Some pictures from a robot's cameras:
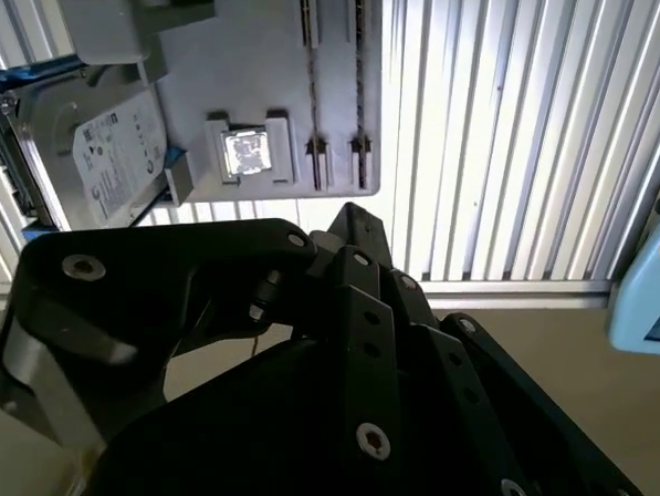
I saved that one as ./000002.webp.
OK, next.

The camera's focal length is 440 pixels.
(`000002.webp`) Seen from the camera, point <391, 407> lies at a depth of seven centimetres.
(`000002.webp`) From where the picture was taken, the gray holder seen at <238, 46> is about thirty-one centimetres away.
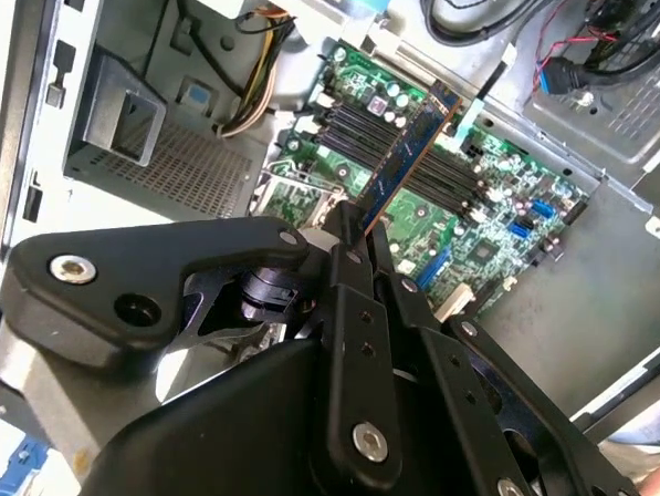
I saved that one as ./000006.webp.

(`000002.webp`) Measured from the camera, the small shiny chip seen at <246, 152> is thirty-five centimetres away.
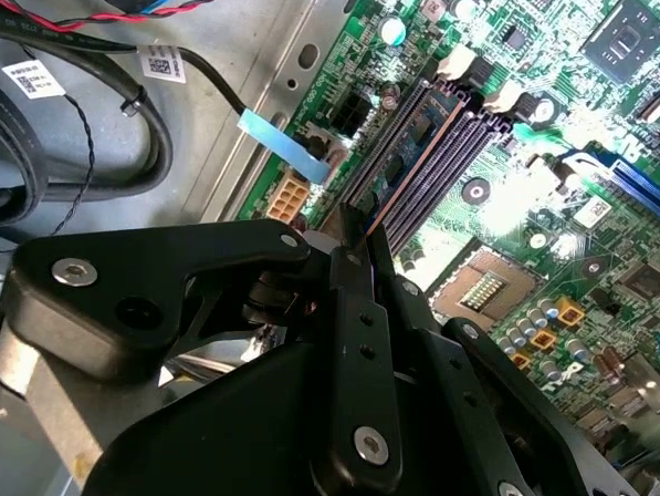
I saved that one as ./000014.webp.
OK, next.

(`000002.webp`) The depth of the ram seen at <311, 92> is thirty-three centimetres.
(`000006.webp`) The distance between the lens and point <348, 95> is thirty-one centimetres.
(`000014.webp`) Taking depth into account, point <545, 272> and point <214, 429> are nineteen centimetres apart.
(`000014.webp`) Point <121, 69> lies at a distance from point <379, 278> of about twelve centimetres.
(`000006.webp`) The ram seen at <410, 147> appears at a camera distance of fourteen centimetres.
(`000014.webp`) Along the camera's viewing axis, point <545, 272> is twenty-one centimetres out.
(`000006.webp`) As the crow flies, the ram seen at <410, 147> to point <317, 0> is six centimetres.
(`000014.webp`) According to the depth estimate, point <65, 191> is eighteen centimetres from the camera.
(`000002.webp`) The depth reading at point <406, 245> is forty-one centimetres.
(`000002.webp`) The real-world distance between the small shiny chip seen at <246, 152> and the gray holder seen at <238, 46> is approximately eight centimetres.
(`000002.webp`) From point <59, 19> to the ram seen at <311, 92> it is nineteen centimetres.
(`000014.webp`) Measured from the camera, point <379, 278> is thirteen centimetres away.
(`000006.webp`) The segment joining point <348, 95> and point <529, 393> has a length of twenty-six centimetres.
